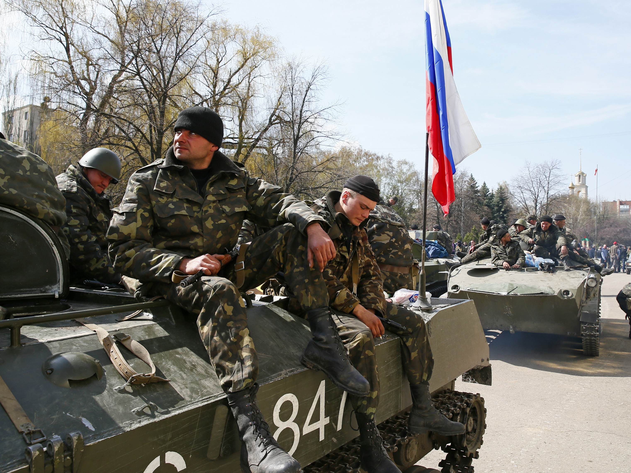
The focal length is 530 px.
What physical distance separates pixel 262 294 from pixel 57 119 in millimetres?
13006

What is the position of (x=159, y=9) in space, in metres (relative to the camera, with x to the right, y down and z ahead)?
(-4.58, -6.69, 15.60)

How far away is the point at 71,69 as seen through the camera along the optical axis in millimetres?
15078

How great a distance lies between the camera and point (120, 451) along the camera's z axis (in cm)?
174

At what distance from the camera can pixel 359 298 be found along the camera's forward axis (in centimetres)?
351

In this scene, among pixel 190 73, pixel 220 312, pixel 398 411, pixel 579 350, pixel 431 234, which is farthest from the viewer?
pixel 190 73

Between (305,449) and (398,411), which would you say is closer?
(305,449)

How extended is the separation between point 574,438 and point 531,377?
224 centimetres

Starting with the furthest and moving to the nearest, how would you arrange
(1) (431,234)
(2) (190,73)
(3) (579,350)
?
(2) (190,73)
(1) (431,234)
(3) (579,350)

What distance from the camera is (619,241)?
53.3 m

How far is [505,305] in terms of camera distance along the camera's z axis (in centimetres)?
811

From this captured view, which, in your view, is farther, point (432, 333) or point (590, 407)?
point (590, 407)

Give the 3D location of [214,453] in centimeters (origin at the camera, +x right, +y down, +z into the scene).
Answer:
(-39, 84, 206)

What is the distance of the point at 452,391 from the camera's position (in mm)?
4262

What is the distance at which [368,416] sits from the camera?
2793mm

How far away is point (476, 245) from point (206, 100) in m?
9.72

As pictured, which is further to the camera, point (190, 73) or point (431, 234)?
point (190, 73)

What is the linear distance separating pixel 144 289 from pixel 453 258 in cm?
1110

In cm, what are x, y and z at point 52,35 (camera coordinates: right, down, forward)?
(-762, -583, 1539)

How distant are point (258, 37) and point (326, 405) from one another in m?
18.1

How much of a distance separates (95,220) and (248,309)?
173 centimetres

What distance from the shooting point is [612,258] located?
35.7m

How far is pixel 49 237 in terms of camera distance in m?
2.59
